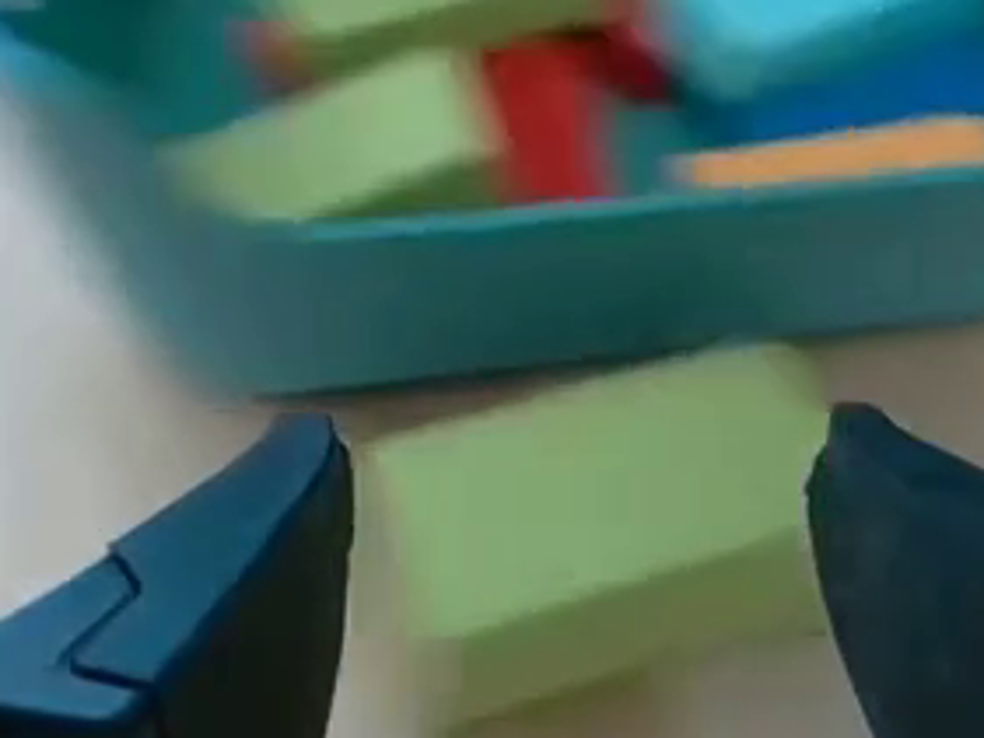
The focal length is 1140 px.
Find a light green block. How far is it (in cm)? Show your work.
Location: (590, 505)
Edges: (581, 386), (654, 660)
Apparent size = √((654 - 581)² + (660 - 386)²) = 284 px
Actual size ≈ 3.9 cm
Distance = focal length · actual size / apparent size = 1140 · 3.9 / 284 = 15.7 cm
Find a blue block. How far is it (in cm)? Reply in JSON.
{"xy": [793, 1], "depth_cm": 22.1}
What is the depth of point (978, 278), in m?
0.184
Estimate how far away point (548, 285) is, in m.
0.161
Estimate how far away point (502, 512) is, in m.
0.145
